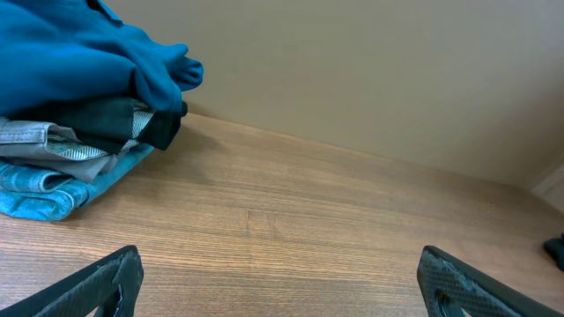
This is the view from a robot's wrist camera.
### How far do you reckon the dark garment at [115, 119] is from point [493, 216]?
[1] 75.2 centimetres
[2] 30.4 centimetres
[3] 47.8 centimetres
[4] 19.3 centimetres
1

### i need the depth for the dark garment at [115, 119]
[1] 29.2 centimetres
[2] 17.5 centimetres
1

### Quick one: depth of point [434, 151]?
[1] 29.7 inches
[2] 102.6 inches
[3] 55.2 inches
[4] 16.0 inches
1

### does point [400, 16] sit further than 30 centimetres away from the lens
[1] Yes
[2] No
1

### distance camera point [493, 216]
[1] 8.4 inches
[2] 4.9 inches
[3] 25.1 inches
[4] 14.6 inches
3

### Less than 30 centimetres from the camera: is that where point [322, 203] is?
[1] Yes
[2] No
2

